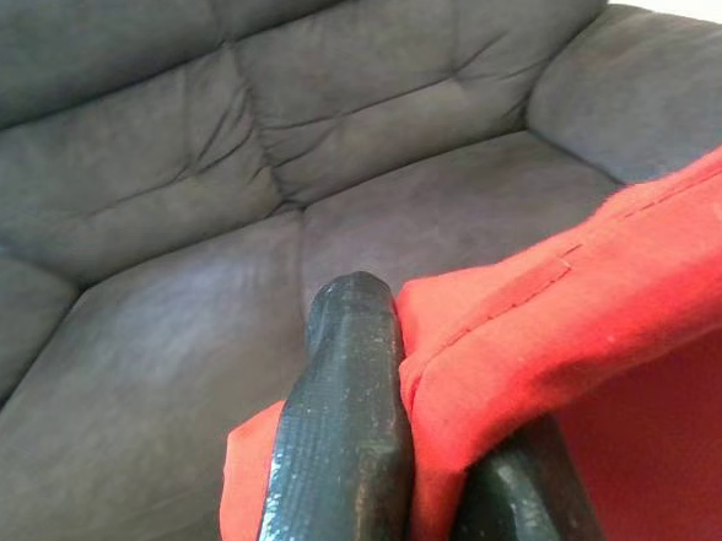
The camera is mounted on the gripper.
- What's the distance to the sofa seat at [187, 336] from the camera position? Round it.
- About 0.67 meters from the camera.
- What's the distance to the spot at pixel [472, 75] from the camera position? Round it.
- About 0.86 meters from the camera.
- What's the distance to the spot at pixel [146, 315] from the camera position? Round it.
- About 0.75 meters from the camera.
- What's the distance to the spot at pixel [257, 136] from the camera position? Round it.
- About 0.91 meters from the camera.
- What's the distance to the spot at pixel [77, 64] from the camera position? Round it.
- About 0.84 meters from the camera.
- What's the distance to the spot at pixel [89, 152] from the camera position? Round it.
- About 0.88 meters from the camera.
